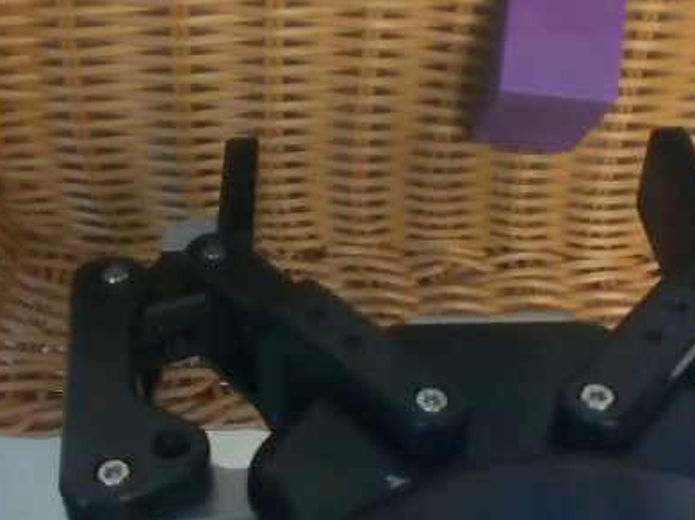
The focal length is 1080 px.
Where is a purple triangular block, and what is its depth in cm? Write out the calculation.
Pixel: (553, 40)
Opposite edges: (496, 32), (620, 58)
Span in the image = sqrt((620 - 496)**2 + (58 - 32)**2) = 127 px
Physical span ~ 3.3 cm
Depth = focal length * physical span / span in the image = 1080 * 3.3 / 127 = 28.1 cm
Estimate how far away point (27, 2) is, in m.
0.287
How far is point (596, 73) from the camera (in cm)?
28.3
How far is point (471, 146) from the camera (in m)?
0.321
